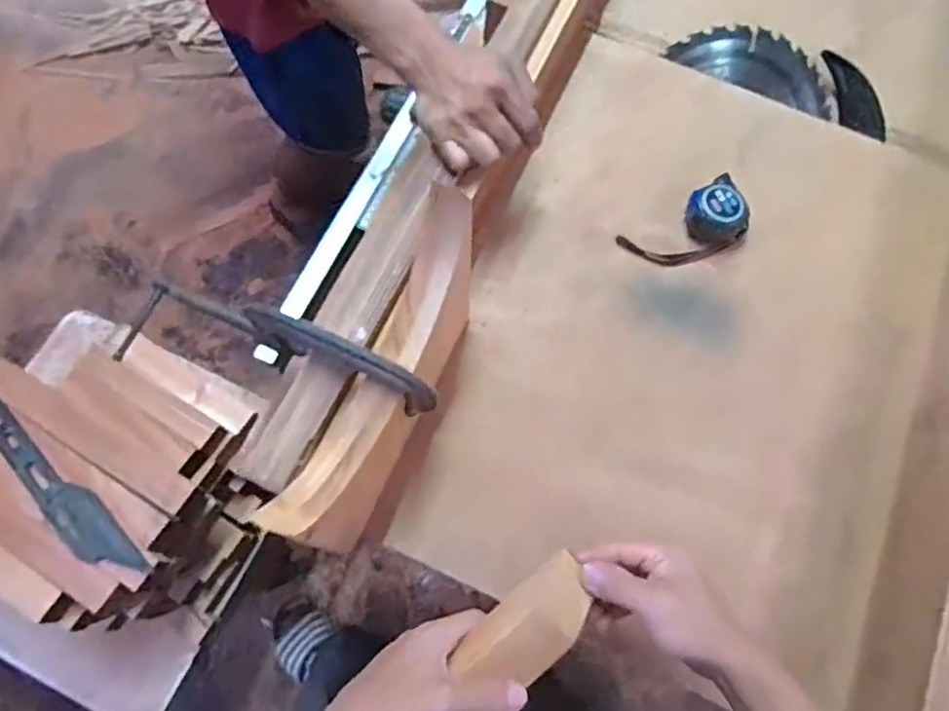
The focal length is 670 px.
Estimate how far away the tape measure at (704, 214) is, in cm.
69.9
